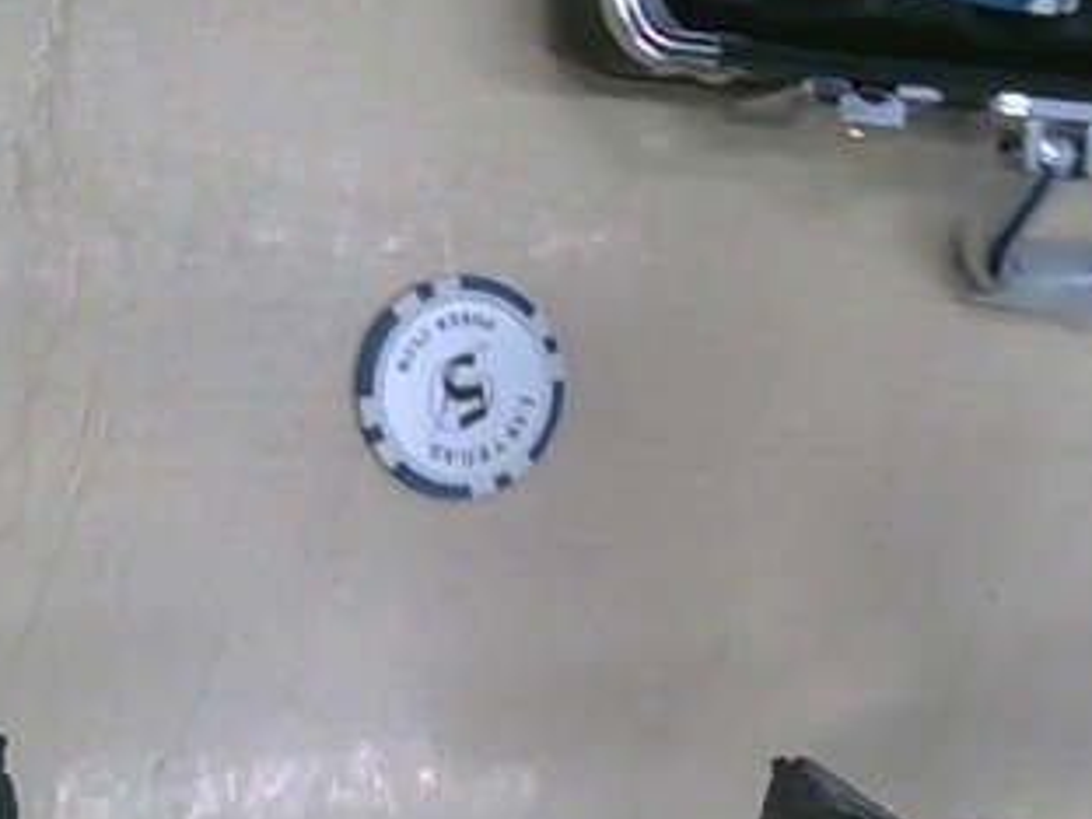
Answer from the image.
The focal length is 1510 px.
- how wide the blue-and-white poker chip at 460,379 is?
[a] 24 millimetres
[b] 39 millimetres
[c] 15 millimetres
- b
